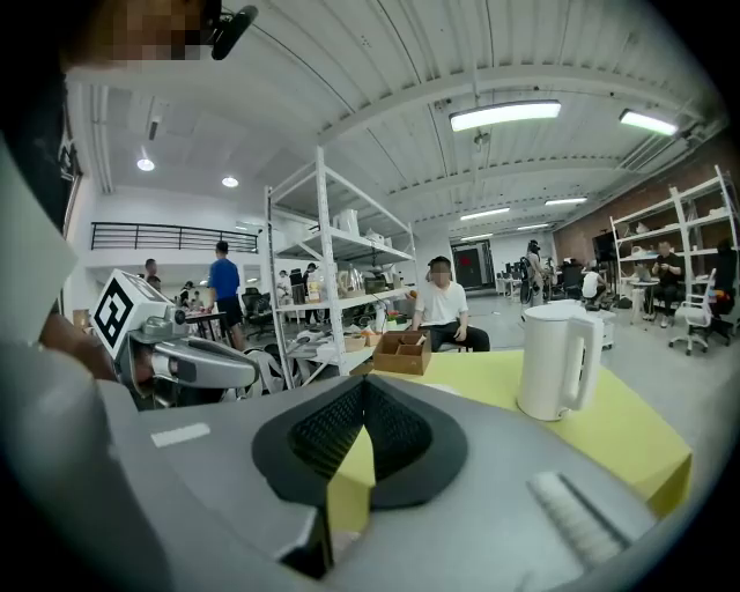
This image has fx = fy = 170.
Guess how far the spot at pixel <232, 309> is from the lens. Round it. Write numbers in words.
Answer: One hundred ninety-seven centimetres.
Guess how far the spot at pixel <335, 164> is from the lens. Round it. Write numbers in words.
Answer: Two hundred eighteen centimetres.
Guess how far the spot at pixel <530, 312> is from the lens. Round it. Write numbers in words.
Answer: Twenty-nine centimetres.
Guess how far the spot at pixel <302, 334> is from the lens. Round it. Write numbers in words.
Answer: Two hundred thirty-nine centimetres.
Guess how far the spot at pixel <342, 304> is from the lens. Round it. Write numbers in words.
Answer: Ninety-six centimetres.
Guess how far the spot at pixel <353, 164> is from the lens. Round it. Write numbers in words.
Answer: Two hundred twenty-five centimetres.
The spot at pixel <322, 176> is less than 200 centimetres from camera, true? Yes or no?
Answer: Yes.
